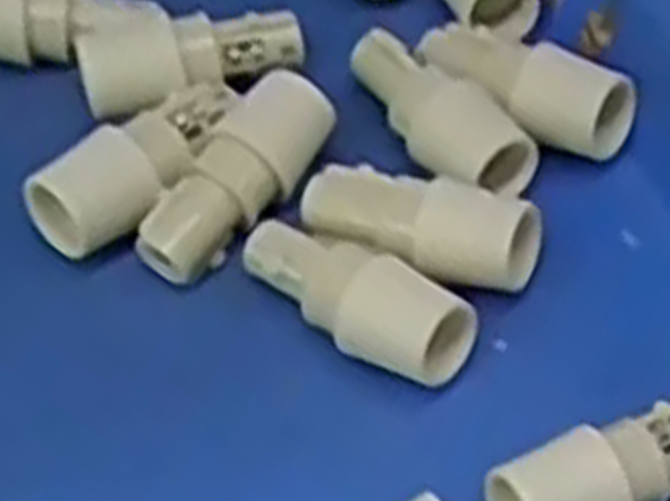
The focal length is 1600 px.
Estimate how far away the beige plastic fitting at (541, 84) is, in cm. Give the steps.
Opposite edges: (421, 40), (632, 130)
Real size ≈ 5.5 cm
Size in pixels = √((632 − 421)² + (130 − 40)²) = 229 px
Distance = focal length × real size / size in pixels = 1600 × 5.5 / 229 = 38.4 cm
